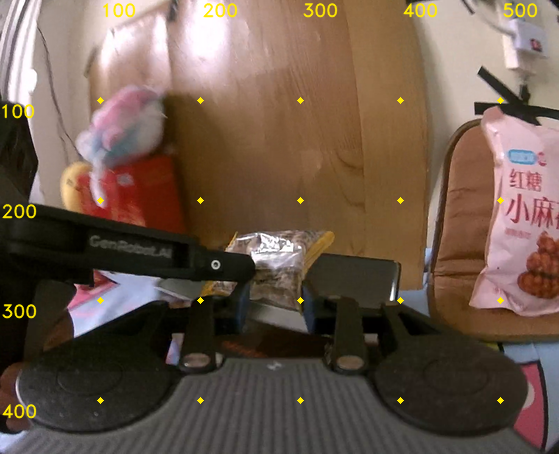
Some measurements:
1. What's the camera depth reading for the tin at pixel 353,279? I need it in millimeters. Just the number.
209
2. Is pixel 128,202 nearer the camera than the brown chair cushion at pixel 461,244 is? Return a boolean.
False
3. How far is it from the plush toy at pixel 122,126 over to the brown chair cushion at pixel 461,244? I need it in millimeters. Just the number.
506
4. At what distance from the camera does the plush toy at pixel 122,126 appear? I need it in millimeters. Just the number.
320
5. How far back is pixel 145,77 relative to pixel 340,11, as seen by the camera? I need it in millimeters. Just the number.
164
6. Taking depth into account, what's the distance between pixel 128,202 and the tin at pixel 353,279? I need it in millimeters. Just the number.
342
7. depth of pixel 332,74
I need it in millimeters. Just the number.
279
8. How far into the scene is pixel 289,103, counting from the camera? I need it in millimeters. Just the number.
319
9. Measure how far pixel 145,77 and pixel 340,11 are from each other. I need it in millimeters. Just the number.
372
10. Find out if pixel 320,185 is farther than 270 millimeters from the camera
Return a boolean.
True
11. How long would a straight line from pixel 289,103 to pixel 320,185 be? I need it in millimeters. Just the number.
118
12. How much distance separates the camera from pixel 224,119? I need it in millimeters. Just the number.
370
